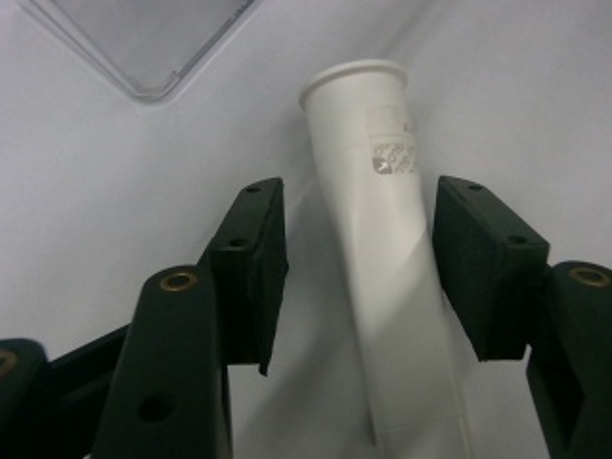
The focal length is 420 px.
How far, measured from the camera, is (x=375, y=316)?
88 millimetres

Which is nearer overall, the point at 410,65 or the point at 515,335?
the point at 515,335

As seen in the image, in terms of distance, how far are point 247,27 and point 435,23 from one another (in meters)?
0.055

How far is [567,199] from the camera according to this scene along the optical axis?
0.356 feet

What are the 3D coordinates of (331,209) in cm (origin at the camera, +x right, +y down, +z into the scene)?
(0.6, -0.5, 9.6)

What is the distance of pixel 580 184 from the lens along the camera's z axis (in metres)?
0.109

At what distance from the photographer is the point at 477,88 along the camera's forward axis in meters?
0.115

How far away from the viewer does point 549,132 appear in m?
0.111

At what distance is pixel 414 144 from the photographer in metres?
0.094

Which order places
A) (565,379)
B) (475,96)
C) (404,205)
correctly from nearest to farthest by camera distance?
(565,379), (404,205), (475,96)

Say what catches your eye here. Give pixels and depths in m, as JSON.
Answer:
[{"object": "white tube", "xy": [387, 251], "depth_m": 0.088}]

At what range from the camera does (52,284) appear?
4.62 inches

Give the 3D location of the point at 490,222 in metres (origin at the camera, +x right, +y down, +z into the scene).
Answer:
(0.034, -0.001, 0.074)

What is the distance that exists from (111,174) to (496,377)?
0.387 ft

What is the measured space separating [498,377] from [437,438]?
30 mm

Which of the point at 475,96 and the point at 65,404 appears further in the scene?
the point at 475,96

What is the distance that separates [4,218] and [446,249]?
120mm

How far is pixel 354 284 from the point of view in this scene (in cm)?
9.0
